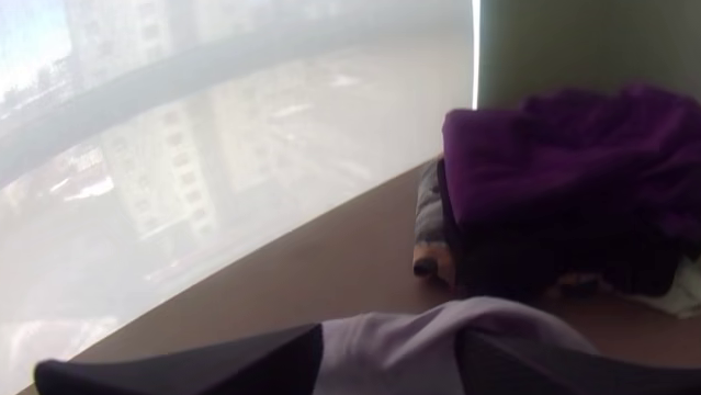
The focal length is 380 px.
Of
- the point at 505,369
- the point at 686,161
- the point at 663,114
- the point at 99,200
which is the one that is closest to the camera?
the point at 505,369

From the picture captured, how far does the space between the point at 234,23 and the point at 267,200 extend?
0.929ft

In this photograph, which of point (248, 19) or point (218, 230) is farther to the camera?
point (218, 230)

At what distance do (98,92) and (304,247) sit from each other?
33.3 cm

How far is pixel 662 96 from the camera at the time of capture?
265 millimetres

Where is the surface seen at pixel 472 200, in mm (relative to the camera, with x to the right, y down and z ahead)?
(93, 1, 281)

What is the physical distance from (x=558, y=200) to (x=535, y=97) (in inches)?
5.67

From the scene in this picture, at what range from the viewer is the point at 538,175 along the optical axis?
27.7 cm

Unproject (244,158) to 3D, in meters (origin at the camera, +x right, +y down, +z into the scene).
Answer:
(-0.162, -0.061, 0.560)

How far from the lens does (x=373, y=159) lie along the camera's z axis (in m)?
0.722

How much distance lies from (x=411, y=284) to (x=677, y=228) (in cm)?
23.9

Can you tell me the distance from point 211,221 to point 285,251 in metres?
0.228

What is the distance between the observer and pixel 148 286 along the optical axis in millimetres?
507

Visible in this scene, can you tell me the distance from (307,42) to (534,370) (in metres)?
0.577

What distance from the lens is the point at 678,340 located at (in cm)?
21.1

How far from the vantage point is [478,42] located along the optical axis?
2.522 ft

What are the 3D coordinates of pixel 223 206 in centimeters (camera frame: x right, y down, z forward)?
(-19.6, 1.1, 56.1)

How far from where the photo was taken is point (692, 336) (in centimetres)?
20.9

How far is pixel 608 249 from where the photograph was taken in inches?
9.86

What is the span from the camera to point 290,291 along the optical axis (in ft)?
1.086

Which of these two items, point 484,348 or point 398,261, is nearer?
point 484,348

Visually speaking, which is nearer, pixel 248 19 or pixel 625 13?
pixel 248 19

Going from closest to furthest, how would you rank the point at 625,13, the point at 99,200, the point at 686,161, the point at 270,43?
1. the point at 686,161
2. the point at 99,200
3. the point at 270,43
4. the point at 625,13
